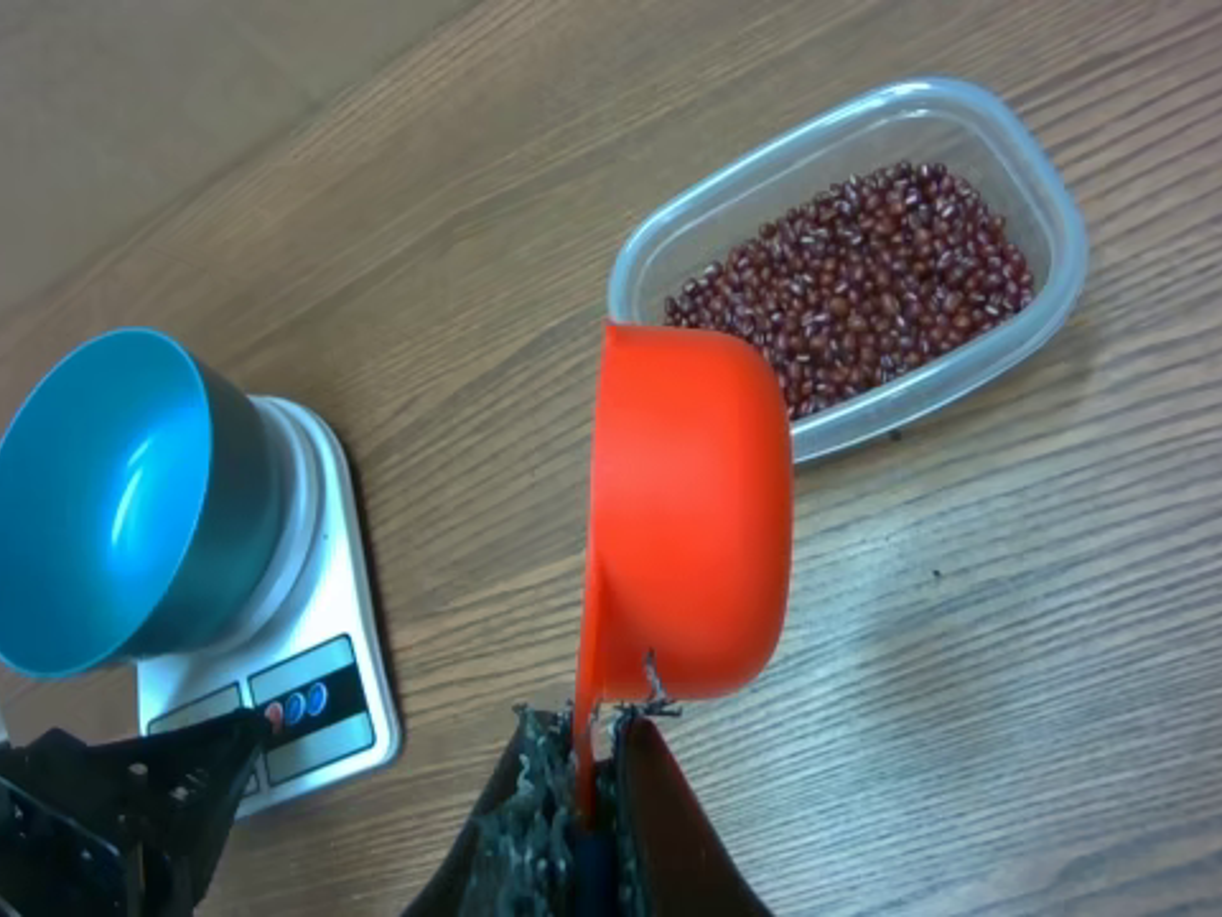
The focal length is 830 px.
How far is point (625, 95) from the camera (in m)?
0.45
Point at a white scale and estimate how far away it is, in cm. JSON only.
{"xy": [296, 663], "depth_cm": 40.8}
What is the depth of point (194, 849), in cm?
31.2
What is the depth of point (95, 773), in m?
0.31
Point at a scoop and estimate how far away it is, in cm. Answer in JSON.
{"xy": [686, 543], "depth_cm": 9.4}
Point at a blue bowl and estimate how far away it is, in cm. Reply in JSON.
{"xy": [126, 526], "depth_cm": 45.4}
